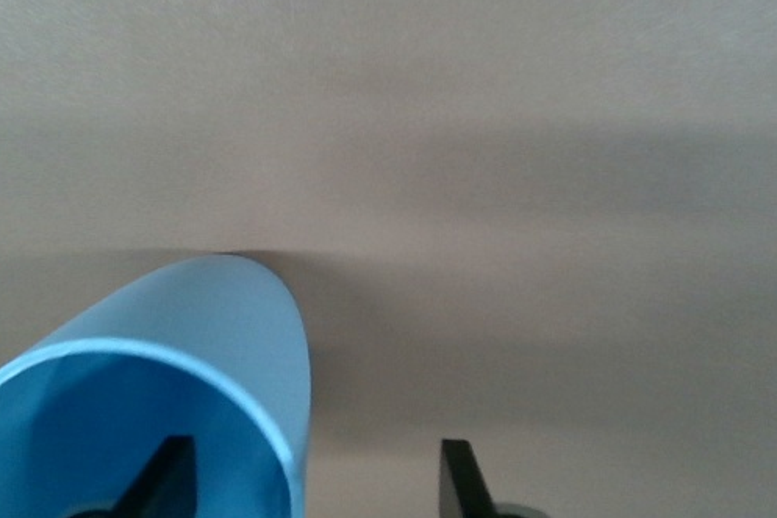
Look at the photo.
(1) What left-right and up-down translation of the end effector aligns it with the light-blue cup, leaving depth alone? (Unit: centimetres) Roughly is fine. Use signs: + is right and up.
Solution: -2, +4
